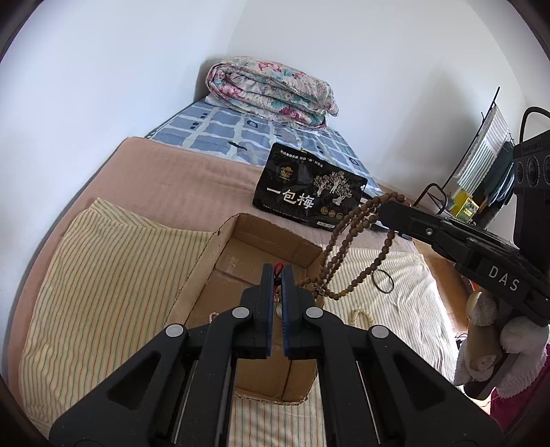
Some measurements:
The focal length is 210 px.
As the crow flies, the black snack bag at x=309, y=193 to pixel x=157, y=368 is 0.45m.
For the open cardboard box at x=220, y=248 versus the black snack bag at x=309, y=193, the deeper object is the black snack bag.
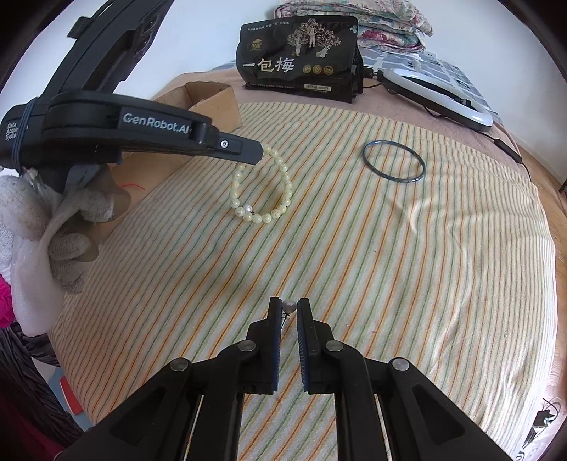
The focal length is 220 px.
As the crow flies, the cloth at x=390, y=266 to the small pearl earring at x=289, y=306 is 0.08m.
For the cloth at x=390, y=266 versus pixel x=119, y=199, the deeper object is the cloth at x=390, y=266.
